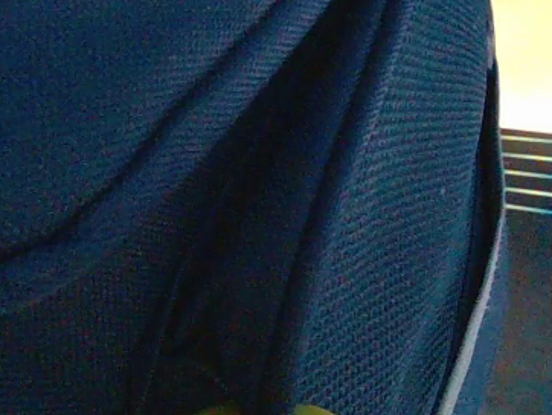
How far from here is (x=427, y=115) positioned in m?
0.10

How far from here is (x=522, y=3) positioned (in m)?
0.37

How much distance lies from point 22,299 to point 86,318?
0.01 meters

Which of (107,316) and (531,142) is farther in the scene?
(531,142)

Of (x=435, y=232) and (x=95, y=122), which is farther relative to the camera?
(x=435, y=232)

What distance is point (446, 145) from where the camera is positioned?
106 millimetres

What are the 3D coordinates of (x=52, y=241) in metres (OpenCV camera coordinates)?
(-0.026, 0.004, 0.069)

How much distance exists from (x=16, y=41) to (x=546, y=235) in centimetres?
65.6

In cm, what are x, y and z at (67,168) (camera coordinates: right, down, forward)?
(-2.4, -0.5, 6.9)

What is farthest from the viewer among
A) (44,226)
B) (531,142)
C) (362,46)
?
(531,142)

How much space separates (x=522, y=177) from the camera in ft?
2.12

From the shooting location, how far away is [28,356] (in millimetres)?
76

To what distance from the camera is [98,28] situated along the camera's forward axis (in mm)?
71

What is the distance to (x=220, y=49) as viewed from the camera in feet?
0.27

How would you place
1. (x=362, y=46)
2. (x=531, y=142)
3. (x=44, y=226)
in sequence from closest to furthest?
(x=44, y=226) → (x=362, y=46) → (x=531, y=142)

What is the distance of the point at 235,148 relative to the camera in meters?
0.09

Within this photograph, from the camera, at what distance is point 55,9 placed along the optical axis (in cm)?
6.8

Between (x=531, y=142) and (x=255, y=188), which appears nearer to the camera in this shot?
(x=255, y=188)

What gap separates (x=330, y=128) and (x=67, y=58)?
3.6 centimetres

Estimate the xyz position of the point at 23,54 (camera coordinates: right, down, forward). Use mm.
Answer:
(-28, -17, 66)

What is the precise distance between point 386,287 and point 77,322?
4.8 centimetres

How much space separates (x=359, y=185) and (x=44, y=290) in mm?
46

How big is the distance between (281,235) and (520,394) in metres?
0.67
